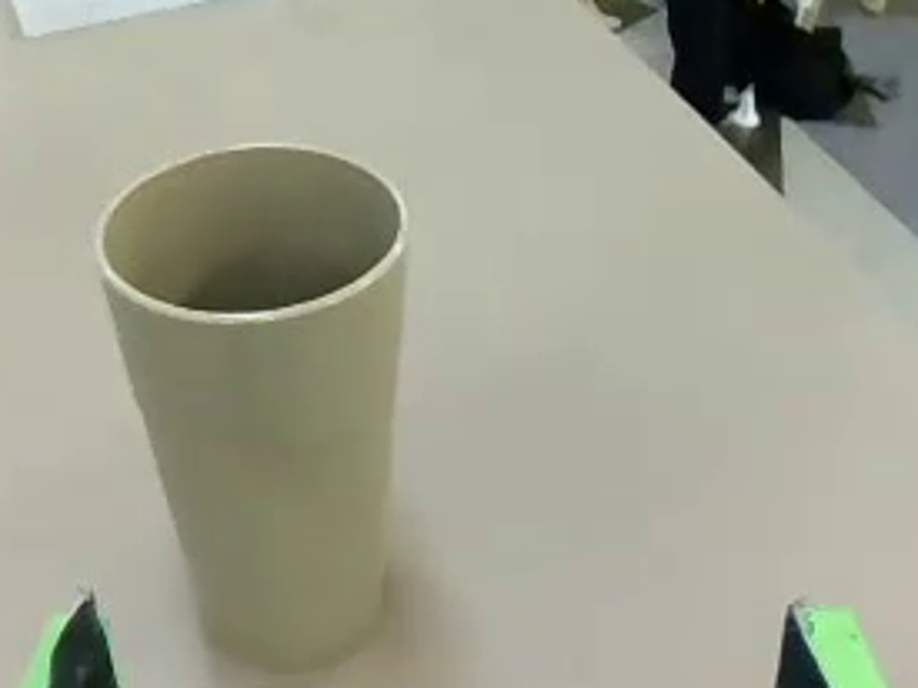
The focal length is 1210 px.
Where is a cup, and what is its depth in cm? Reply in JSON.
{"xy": [258, 399], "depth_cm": 30.8}
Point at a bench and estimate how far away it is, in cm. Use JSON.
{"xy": [702, 268], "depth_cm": 57.6}
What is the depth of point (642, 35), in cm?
267.8
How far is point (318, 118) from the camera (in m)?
0.69
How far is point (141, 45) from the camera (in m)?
0.77
